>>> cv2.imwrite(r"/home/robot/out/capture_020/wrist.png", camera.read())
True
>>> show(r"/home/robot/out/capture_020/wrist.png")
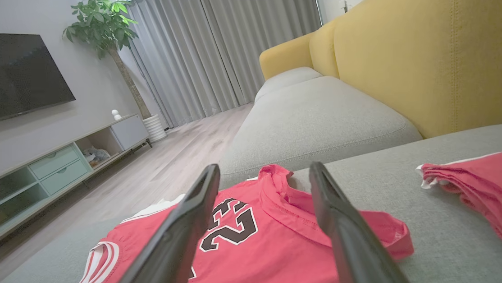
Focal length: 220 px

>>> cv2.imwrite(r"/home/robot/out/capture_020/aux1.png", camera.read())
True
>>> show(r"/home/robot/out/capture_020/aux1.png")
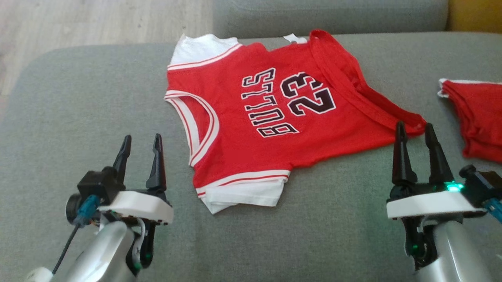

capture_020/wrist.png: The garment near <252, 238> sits 0.253m from the camera.
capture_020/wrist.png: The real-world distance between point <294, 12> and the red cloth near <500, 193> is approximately 3.539m.
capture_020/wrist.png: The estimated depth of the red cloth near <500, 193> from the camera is 0.155m.
